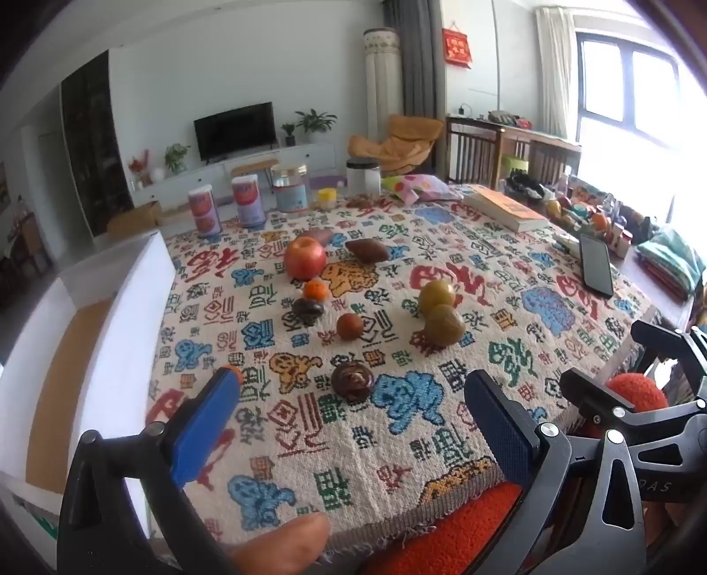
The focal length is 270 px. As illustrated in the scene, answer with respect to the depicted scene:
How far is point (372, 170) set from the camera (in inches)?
23.81

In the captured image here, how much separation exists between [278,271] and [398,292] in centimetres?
20.3

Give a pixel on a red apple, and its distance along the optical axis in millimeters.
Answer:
[305, 258], 394 millimeters

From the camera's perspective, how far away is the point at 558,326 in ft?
1.00

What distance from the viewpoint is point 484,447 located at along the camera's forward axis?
200 mm

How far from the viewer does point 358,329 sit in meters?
0.31

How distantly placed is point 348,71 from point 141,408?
3278mm

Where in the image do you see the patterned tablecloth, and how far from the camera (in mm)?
(398, 451), 209 mm

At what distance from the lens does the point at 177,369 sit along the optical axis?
0.29 m

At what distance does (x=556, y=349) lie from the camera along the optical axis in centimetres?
27.4

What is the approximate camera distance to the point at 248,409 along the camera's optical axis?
24.9cm

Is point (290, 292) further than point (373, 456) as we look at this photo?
Yes

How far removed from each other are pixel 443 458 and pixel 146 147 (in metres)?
3.42

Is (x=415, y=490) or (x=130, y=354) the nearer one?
(x=415, y=490)

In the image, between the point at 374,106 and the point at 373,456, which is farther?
the point at 374,106

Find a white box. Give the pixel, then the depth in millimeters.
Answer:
(119, 336), 227 millimeters

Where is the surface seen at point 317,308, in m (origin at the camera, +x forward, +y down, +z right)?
(0.335, 0.019, -0.040)

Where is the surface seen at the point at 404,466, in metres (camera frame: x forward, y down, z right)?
(0.197, 0.149, 0.046)

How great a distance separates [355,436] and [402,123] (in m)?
2.68

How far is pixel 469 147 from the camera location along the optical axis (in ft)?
6.45
